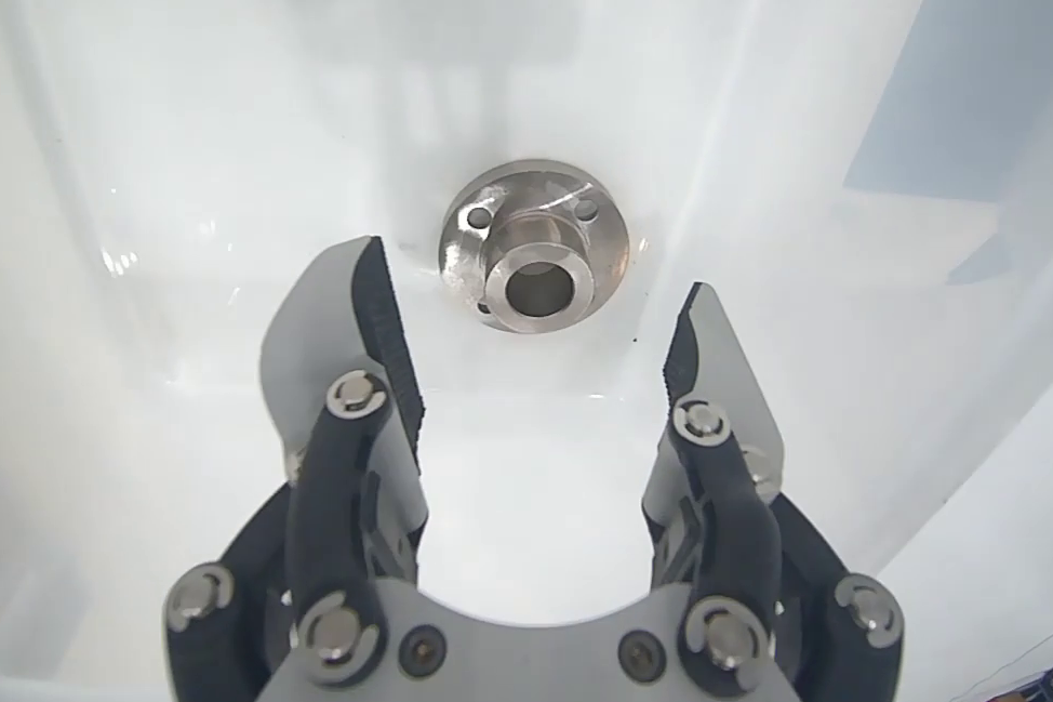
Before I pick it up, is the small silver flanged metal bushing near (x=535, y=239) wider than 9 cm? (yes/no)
no
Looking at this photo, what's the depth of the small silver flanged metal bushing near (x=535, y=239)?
13.5 cm
